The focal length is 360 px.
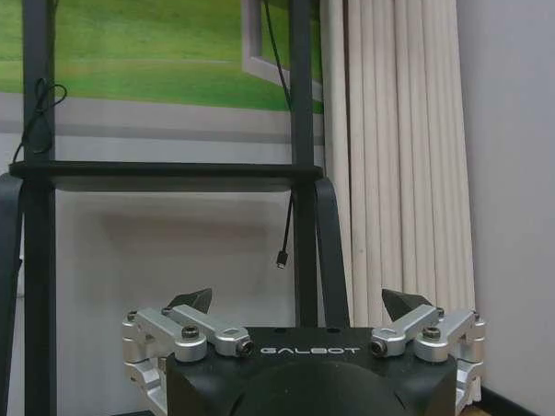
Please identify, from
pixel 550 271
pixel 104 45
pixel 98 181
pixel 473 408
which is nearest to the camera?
pixel 98 181

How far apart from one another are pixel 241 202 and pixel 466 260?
1.931ft

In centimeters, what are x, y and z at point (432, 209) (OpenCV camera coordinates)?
(38.2, 0.4, 88.5)

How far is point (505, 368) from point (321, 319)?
47.7cm

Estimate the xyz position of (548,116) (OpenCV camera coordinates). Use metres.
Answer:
(0.576, -0.195, 0.759)

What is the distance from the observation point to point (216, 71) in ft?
2.93

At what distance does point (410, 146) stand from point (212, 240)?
1.748ft

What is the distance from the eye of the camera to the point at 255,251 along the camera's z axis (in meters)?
0.90

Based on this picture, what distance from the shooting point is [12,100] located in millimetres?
764

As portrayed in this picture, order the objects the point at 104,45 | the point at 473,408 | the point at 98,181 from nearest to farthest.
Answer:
1. the point at 98,181
2. the point at 104,45
3. the point at 473,408

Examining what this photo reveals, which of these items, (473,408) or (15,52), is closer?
(15,52)

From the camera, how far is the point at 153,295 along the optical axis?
82.9 centimetres

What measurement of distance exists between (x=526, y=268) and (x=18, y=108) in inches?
46.02

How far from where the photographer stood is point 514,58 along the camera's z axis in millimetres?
828

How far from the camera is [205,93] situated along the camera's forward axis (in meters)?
0.88

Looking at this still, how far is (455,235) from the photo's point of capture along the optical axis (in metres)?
0.90

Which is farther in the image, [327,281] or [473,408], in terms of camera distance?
[473,408]

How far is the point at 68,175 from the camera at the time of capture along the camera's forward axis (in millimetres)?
537

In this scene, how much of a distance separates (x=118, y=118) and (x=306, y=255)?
1.730ft

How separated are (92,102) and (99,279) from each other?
1.302 feet

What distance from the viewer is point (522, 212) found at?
0.81 m

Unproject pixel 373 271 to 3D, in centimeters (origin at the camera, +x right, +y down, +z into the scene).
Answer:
(22.0, 14.6, 82.6)

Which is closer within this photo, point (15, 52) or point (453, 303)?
point (15, 52)
